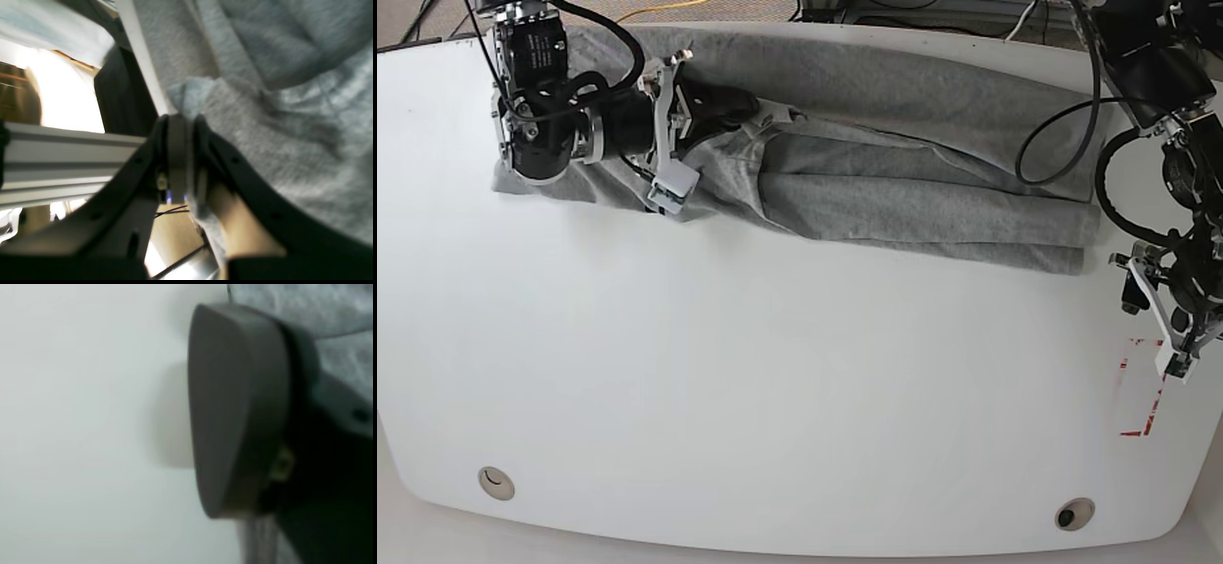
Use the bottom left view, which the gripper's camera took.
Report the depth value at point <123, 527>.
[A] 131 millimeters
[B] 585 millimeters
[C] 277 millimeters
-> C
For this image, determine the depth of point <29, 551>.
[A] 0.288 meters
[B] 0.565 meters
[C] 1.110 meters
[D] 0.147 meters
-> A
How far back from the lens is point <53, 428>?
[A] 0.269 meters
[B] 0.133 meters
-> A
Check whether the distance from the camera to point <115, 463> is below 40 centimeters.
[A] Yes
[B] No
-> A
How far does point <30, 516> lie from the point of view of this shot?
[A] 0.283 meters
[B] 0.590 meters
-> A
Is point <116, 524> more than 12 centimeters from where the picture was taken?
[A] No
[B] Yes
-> B
